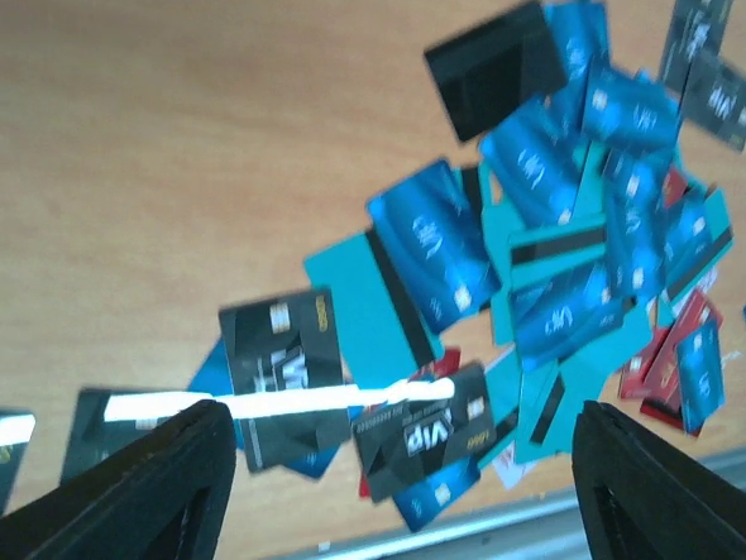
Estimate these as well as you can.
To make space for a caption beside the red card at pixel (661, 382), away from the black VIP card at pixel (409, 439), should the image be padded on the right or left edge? right
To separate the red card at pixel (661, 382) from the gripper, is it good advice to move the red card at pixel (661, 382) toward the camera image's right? yes
